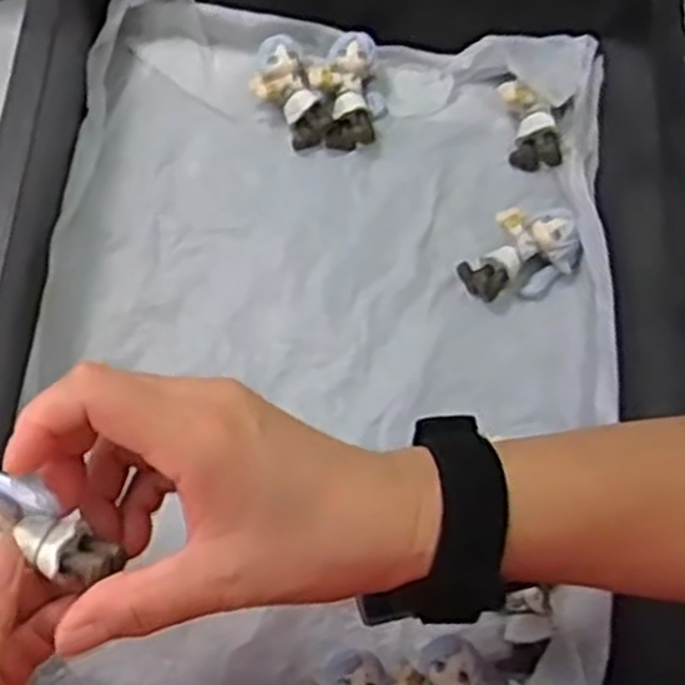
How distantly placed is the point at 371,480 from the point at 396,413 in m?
0.153

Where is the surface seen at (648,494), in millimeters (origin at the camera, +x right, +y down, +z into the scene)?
(94, 49, 313)

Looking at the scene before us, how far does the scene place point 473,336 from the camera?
19.55 inches

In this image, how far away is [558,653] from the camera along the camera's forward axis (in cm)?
40.4

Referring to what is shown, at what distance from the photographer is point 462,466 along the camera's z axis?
0.329m

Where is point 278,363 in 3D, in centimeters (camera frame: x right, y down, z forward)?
(-3.2, 1.1, 47.6)

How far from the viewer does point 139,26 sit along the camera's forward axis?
538 mm

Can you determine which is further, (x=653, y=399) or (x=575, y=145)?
(x=575, y=145)

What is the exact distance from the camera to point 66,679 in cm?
38.7

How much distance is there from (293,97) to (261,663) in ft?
0.968

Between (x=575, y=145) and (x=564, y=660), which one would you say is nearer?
(x=564, y=660)

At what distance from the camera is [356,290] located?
494 millimetres

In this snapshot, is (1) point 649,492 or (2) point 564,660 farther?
(2) point 564,660

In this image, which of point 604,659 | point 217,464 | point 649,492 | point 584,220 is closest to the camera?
point 217,464

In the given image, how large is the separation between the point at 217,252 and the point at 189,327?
0.045 meters

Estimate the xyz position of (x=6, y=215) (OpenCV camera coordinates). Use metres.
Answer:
(-0.143, -0.055, 0.396)

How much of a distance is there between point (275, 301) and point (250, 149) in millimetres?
97

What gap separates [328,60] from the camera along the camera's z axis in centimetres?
53.9

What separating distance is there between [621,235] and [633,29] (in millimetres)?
111

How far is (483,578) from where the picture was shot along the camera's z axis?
31.3 cm

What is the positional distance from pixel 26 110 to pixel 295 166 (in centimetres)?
15.3

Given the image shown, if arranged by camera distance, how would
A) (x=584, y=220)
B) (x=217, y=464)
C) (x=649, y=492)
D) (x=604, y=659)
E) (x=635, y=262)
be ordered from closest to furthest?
(x=217, y=464) < (x=649, y=492) < (x=604, y=659) < (x=635, y=262) < (x=584, y=220)

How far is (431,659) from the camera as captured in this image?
0.405m
